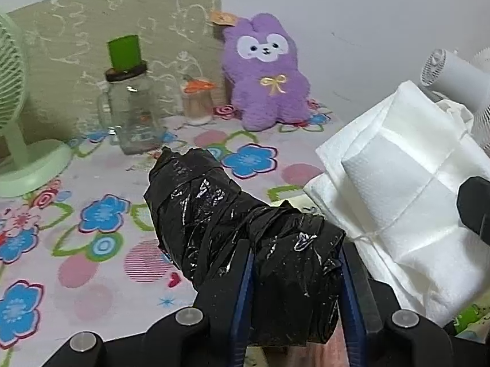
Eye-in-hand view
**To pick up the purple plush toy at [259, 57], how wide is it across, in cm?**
About 11.9cm

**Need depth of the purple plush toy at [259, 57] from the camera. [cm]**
About 57.9cm

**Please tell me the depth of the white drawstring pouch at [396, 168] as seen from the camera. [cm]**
About 12.5cm

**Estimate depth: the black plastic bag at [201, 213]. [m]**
About 0.132m

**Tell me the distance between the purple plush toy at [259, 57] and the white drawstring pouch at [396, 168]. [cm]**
About 49.6cm

